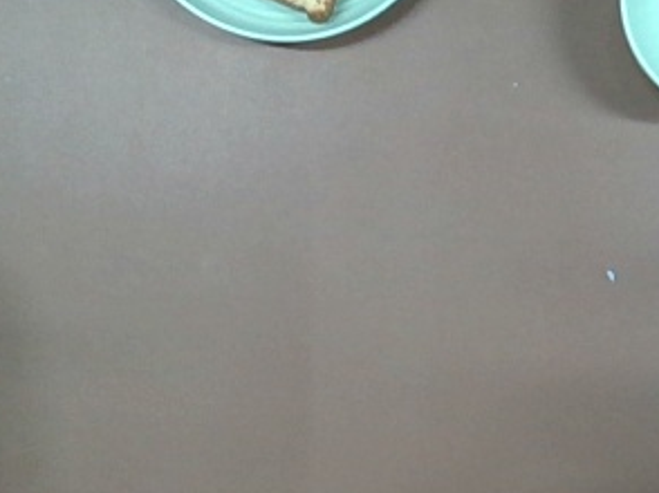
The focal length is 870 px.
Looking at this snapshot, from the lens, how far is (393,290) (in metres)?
0.551

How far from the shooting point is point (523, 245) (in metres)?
0.537

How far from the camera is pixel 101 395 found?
1.918 feet

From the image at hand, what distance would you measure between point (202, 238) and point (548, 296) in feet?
0.729

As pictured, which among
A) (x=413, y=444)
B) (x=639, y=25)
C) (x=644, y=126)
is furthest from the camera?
(x=413, y=444)

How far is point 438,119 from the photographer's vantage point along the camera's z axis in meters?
0.538

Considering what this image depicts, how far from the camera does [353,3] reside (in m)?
0.529

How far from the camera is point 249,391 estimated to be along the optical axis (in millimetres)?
571

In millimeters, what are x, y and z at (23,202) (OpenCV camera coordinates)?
(-194, -27, 579)

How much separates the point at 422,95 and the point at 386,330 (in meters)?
0.149

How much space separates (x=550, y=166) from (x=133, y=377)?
0.301 meters

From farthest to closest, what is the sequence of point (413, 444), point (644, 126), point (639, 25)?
point (413, 444)
point (644, 126)
point (639, 25)

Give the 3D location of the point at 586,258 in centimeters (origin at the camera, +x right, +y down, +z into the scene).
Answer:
(16.1, 0.8, 53.3)

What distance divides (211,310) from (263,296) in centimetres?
3.5

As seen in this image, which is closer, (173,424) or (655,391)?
(655,391)

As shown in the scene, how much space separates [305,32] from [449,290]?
17.9cm

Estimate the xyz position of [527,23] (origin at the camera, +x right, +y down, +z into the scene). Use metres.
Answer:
(0.121, -0.135, 0.524)

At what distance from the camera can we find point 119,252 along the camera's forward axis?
1.882 feet

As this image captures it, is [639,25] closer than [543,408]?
Yes

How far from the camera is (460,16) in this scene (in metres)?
0.530

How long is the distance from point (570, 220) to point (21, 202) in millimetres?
349

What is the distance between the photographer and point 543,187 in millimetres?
532
